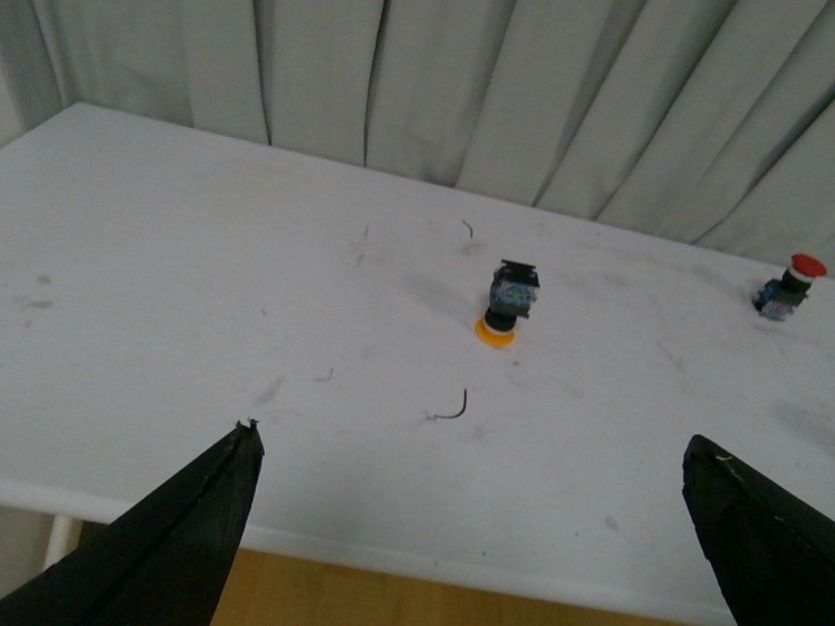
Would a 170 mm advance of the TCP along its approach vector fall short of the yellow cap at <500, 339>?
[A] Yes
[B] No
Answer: [A]
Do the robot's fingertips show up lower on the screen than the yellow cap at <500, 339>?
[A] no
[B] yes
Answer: [B]
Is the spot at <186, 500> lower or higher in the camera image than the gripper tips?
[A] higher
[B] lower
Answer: [B]
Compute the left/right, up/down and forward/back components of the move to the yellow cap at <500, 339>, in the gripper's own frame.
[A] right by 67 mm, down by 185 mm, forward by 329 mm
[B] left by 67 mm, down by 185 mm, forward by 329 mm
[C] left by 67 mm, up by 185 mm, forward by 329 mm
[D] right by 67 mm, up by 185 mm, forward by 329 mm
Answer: [A]
